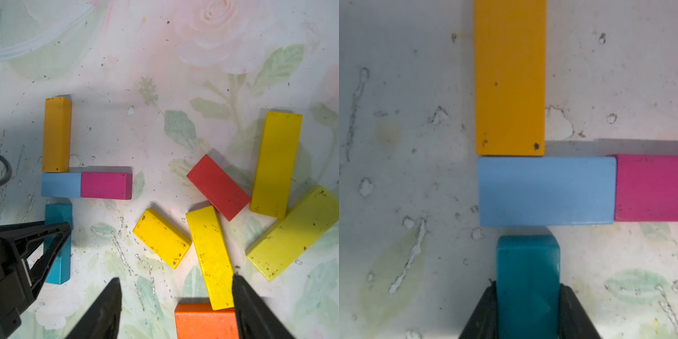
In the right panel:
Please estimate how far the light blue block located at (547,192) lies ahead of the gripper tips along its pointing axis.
Around 0.6cm

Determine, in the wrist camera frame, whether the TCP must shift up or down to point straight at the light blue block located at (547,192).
Up

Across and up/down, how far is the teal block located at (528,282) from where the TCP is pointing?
0.1cm to the left and 1.4cm up

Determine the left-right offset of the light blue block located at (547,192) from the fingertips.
0.7cm to the right

